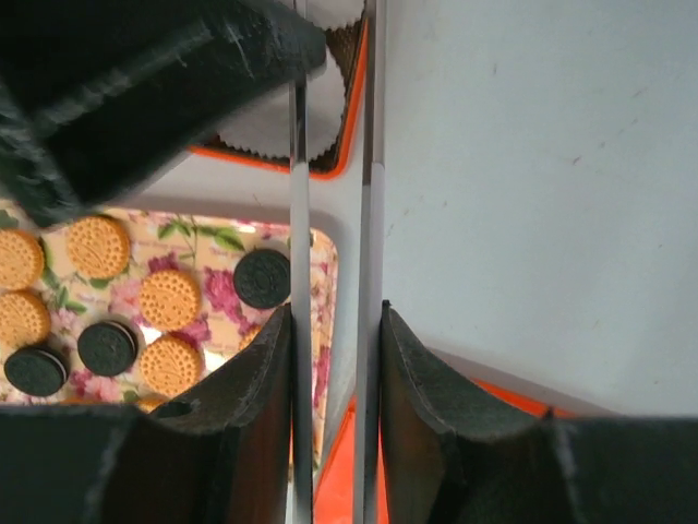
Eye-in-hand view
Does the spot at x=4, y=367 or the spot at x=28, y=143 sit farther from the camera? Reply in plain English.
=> Of the spot at x=4, y=367 and the spot at x=28, y=143, the one sitting further away is the spot at x=4, y=367.
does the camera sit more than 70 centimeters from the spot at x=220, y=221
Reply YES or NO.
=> NO
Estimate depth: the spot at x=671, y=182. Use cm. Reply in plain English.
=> The distance between the lens and the spot at x=671, y=182 is 34.1 centimeters.
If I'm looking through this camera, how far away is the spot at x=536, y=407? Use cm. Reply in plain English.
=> From where the picture was taken, the spot at x=536, y=407 is about 37.4 centimeters away.
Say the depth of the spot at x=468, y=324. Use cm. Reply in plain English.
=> The spot at x=468, y=324 has a depth from the camera of 36.9 centimeters.
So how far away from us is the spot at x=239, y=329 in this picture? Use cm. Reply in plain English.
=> The spot at x=239, y=329 is at a depth of 37.3 centimeters.
